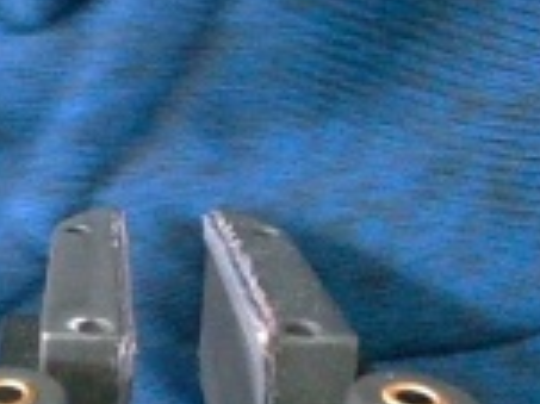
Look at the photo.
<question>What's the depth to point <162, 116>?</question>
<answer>13.5 centimeters</answer>
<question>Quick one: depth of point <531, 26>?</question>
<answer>13.3 centimeters</answer>
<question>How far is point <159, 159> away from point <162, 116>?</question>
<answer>0.8 centimeters</answer>
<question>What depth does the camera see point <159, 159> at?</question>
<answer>13.3 centimeters</answer>
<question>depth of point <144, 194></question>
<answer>13.2 centimeters</answer>
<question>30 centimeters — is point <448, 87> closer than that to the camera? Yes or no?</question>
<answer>yes</answer>
